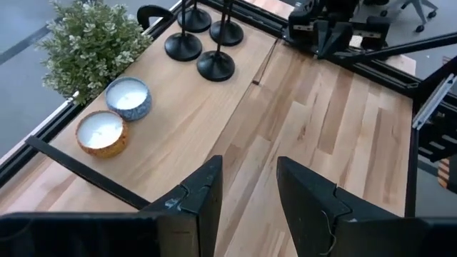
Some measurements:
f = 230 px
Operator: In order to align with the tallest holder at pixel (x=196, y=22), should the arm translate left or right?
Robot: Left for the tallest holder at pixel (x=196, y=22).
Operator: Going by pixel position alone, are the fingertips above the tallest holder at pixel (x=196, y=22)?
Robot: No.
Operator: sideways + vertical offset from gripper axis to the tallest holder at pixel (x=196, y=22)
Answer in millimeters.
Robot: You'd move 80 millimeters to the left and 100 millimeters up.
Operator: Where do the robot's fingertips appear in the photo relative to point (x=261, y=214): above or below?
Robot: In the photo, the robot's fingertips are above point (x=261, y=214).
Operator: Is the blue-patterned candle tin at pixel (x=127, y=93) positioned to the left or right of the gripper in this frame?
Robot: Left, I think.
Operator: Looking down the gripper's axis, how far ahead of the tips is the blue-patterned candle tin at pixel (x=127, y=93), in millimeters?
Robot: About 230 millimeters.
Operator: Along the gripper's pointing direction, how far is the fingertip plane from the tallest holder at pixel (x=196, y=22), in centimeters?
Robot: I'd say 40.5 centimeters.
